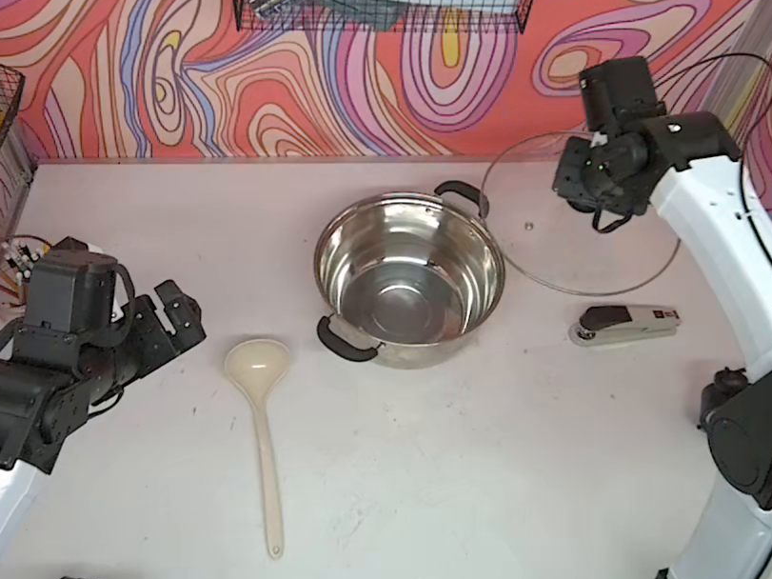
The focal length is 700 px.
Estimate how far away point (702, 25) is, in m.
1.070
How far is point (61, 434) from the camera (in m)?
0.486
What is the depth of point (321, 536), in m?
0.835
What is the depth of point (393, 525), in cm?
84.6
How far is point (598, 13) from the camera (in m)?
1.056
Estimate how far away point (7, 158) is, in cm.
121.0
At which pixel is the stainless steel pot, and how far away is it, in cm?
(406, 279), 106.8 cm
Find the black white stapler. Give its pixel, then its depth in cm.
(597, 325), 96.9 cm
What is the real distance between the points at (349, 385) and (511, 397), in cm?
21.9
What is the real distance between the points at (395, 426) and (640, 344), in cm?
37.6
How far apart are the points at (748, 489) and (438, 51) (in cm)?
77.4
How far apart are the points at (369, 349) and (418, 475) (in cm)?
17.8
